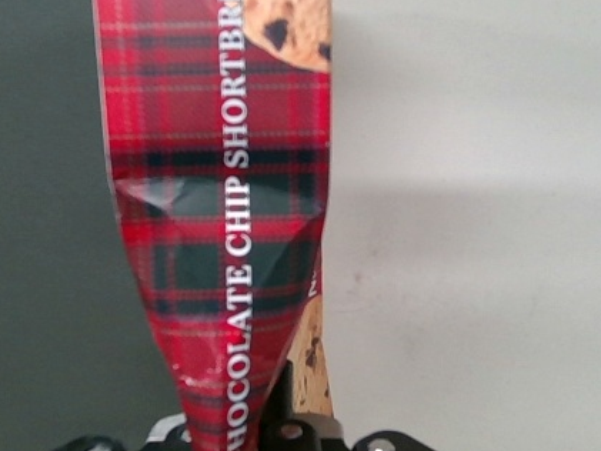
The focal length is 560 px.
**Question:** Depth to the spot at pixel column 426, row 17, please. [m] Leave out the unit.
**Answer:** 0.202

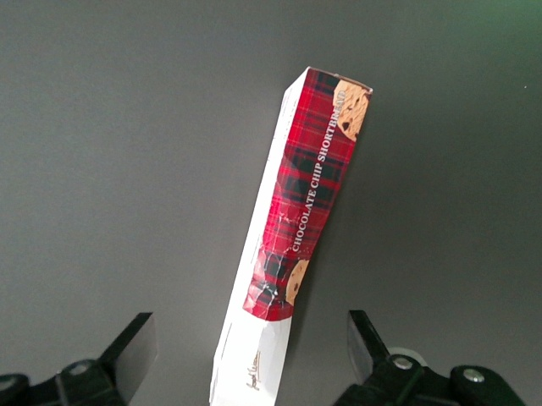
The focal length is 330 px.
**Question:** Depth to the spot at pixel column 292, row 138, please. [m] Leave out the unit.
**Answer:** 0.178

